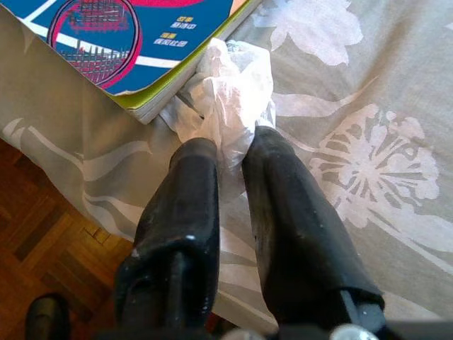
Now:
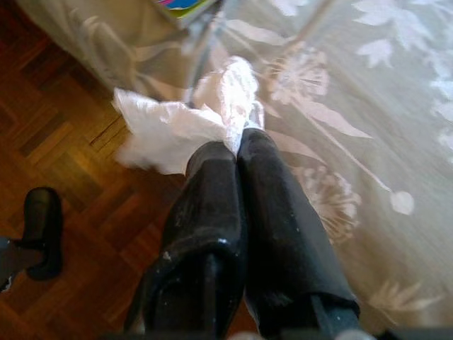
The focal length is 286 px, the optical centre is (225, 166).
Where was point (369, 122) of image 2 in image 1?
out of view
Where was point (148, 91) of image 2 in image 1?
[116, 222]
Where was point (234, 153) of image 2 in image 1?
moved
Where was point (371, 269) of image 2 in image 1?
out of view
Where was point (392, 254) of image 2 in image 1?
out of view
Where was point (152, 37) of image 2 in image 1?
[107, 138]
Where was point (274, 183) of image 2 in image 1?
on the gripper
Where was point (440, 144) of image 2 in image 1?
out of view
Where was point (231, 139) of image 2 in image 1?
moved
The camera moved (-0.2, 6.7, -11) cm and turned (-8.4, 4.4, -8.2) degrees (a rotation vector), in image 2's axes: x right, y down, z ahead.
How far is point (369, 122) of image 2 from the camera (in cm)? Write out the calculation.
Same point in image 1: out of view, so can't triangulate
Depth by eye ≈ 25.3 cm
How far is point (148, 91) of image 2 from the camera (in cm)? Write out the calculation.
Same point in image 1: (116, 222)
Lens distortion: small
Without the rotation = (116, 222) rotated by (8.4, -4.4, 8.2) degrees = (88, 163)
Shift in y = 163 - 91 = 72 px
Pixels from centre = 163 - 166 = -3 px
Depth = (focal length * move down - pixels from centre * move ahead) / shift = (286 * 6.7 - (-3) * (-11)) / 72 = (1916.2 - 33) / 72 = 1883.2 / 72 = 26.2 cm
